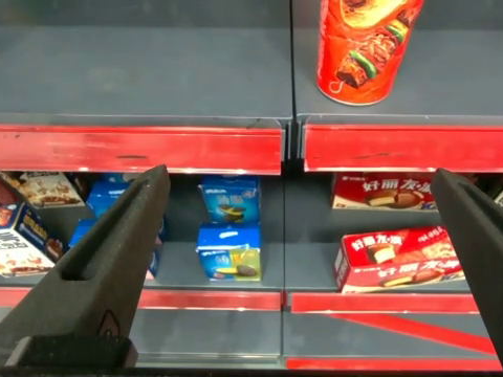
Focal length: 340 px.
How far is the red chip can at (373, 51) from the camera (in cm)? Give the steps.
True size ≈ 6.3 cm
Opposite edges: (319, 50), (404, 53)
Size in pixels = sqrt((404 - 319)^2 + (53 - 50)^2) = 85 px
Distance from the camera = focal length * true size / size in pixels = 340 * 6.3 / 85 = 25.2 cm
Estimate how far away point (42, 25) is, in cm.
35.6
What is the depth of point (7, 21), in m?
0.362
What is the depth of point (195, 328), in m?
0.735
